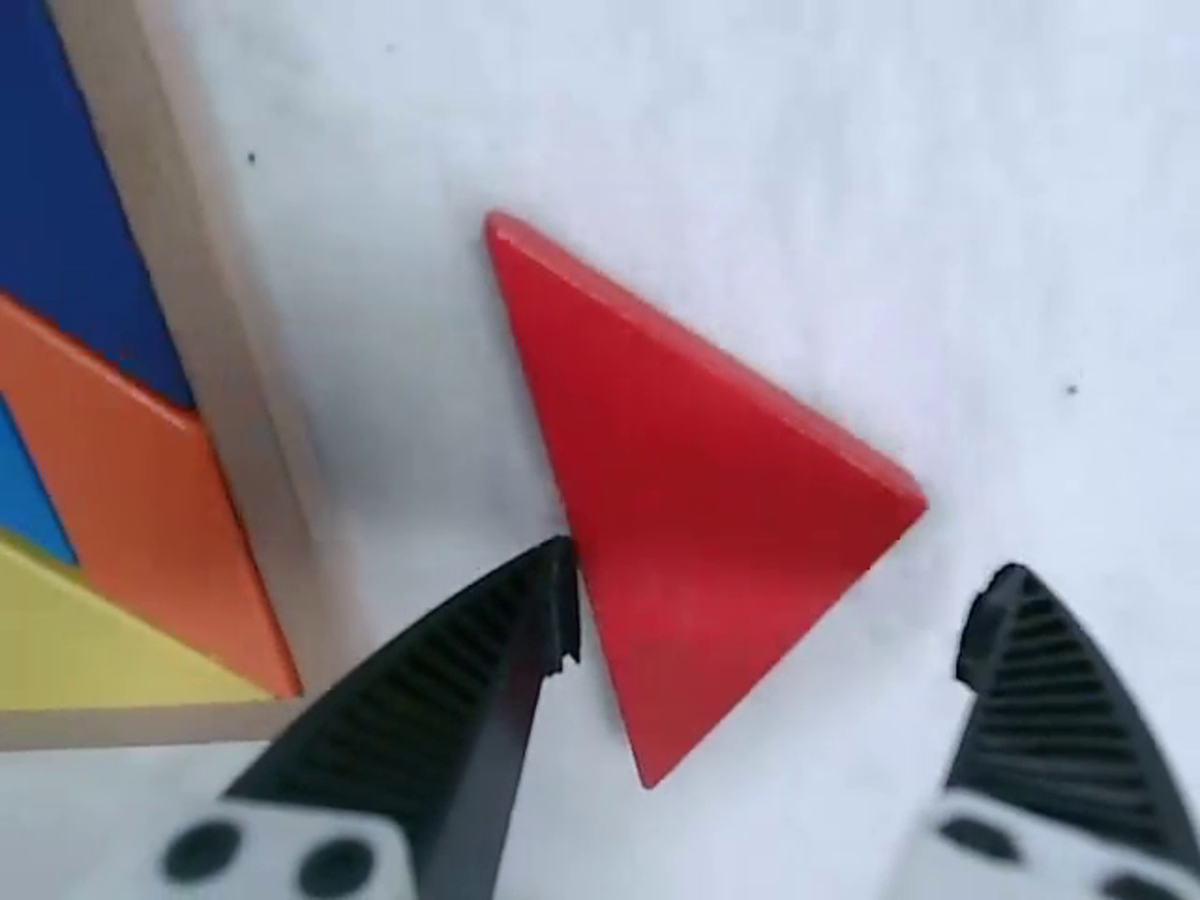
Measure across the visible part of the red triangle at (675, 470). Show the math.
True size ≈ 4.0 cm
Edges: (563, 503), (837, 424)
Size in the image = √((837 − 563)² + (503 − 424)²) = 285 px
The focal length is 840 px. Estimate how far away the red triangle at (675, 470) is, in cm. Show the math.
Distance from the camera = focal length × true size ÷ size in the image = 840 × 4.0 ÷ 285 = 11.8 cm
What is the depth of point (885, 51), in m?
0.098
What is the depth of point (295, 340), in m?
0.117
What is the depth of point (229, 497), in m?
0.119
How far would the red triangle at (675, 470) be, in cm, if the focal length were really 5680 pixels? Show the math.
Distance from the camera = focal length × true size ÷ size in the image = 5680 × 4.0 ÷ 285 = 79.7 cm
